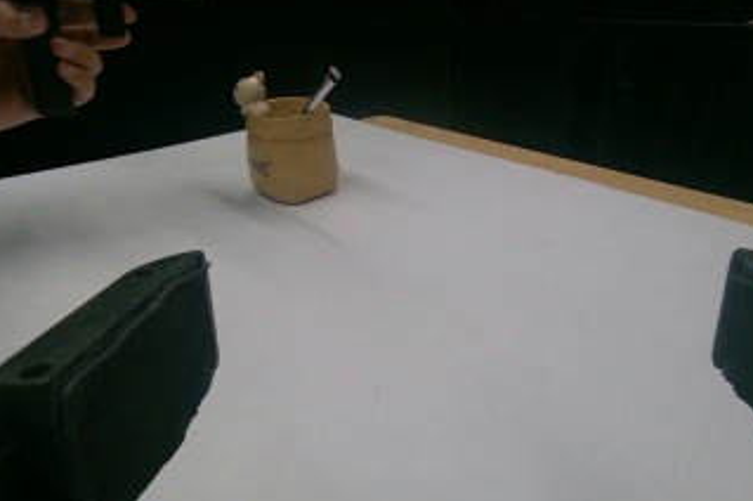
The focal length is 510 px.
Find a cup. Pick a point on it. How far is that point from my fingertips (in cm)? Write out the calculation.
Where the fingertips would meet: pixel (457, 273), depth: about 11.2 cm
Cup: pixel (291, 135), depth: about 42.0 cm
Forward = object depth - fingertip depth = 42.0 - 11.2 = 30.8 cm
Right of the fingertips: about -11.1 cm
Down from the fingertips: about -9.0 cm
Straight-line distance = sqrt(forward^2 + right^2 + down^2) = sqrt(30.8^2 + (-11.1)^2 + (-9.0)^2) = 34.0 cm
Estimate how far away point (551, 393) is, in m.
0.237
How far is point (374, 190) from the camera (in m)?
0.471
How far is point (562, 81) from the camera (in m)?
1.560
